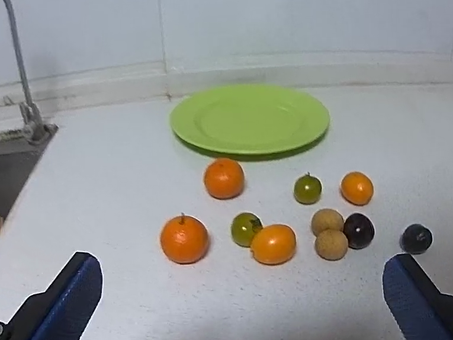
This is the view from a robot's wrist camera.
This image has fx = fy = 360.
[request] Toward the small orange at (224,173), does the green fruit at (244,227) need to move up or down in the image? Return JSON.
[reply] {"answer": "up"}
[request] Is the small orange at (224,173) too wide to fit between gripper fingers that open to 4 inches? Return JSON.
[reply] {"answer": false}
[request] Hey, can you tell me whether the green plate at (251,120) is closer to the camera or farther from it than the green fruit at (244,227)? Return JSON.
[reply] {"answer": "farther"}
